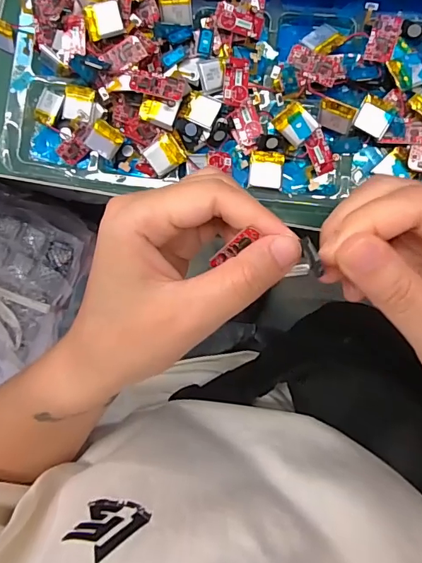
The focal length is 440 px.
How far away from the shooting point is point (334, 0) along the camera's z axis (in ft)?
0.748

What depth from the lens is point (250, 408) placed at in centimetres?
34.5

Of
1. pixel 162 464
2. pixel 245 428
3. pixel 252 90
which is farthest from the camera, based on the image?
pixel 245 428

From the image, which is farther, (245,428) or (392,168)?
(245,428)

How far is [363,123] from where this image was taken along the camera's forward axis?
0.227 meters

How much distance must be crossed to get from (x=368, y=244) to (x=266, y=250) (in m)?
0.038

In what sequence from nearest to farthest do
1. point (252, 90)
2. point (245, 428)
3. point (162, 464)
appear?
point (252, 90), point (162, 464), point (245, 428)

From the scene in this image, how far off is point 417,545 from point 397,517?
0.51 inches

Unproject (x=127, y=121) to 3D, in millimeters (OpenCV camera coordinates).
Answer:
(-49, -96, 239)

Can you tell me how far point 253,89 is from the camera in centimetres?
23.1

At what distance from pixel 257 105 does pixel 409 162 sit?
8.9 centimetres

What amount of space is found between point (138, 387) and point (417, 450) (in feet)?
0.687

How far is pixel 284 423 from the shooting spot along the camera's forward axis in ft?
1.082

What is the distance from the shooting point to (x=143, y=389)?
15.58 inches

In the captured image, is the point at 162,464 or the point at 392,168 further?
the point at 162,464

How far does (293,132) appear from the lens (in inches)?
8.98

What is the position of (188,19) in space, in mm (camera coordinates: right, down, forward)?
(-12, -149, 218)

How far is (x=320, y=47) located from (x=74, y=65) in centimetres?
13.8

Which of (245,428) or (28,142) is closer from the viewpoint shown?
(28,142)

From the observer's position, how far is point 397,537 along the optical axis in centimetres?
24.9

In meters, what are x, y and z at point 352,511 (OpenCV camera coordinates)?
(0.072, 0.110, 0.262)

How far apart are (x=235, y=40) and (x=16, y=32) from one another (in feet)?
0.437

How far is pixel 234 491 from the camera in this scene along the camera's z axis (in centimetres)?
26.5
